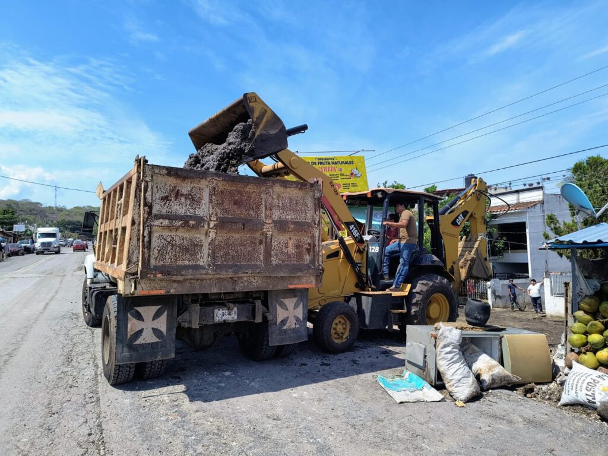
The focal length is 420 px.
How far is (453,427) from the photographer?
407 centimetres

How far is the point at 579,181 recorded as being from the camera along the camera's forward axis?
15367mm

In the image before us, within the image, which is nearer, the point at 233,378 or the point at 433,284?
the point at 233,378

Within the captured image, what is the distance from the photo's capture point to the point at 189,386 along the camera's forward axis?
5043 mm

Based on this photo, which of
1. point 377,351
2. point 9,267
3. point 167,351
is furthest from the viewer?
point 9,267

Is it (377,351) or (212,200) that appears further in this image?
(377,351)

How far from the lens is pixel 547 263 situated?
2117 centimetres

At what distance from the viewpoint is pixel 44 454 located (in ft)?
11.2

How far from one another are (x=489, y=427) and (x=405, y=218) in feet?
12.7

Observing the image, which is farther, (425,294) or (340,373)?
(425,294)

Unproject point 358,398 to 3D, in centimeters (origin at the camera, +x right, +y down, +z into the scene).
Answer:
(62, 193, 478)

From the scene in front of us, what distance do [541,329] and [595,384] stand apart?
21.8ft

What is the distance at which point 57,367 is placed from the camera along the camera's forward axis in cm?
575

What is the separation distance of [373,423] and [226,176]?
3.17 metres

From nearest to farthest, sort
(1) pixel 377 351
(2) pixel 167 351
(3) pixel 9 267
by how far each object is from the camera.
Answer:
(2) pixel 167 351 → (1) pixel 377 351 → (3) pixel 9 267

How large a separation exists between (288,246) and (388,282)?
2.76 m

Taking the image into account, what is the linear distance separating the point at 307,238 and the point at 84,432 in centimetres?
329

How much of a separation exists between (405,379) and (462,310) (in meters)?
8.71

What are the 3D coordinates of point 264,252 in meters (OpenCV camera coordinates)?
(-0.50, 0.31, 5.37)

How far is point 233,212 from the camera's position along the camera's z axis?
5.17 meters

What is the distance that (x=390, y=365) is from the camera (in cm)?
613

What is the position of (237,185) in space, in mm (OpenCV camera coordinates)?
(-817, -524, 5223)

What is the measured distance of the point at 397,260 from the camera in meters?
7.79
